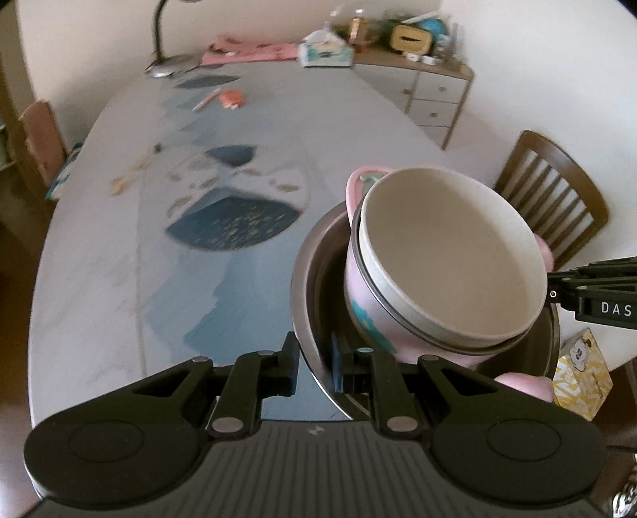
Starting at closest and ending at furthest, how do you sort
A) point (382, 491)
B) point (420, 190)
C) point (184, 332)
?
point (382, 491), point (420, 190), point (184, 332)

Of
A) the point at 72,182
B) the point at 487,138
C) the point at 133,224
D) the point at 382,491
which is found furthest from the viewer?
the point at 487,138

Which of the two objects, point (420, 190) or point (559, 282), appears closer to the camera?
point (420, 190)

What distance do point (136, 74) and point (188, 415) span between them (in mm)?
1190

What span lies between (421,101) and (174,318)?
1227 millimetres

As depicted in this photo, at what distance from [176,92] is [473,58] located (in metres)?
1.216

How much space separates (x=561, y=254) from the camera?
0.813m

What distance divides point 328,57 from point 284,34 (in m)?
0.377

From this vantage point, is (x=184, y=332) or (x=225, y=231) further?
(x=225, y=231)

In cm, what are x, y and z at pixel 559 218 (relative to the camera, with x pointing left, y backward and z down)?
(-89.4, -81.6, -16.9)

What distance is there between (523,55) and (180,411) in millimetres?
1364

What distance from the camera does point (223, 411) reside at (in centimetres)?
6.3

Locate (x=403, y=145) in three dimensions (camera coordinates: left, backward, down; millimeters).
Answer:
(-185, -575, -251)

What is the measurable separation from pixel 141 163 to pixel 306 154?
31.3cm

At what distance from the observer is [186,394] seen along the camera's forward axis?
2.67 inches

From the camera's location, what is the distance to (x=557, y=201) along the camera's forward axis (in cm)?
81.4

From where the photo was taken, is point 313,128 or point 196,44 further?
point 196,44

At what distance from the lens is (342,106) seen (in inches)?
25.80

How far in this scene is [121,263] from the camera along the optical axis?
1.128 feet

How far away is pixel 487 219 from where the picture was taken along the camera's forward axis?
0.159m

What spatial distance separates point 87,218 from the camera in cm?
38.0

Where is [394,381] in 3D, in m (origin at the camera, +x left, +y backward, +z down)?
(-0.022, -0.078, 0.033)

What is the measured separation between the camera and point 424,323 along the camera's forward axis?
0.115 meters
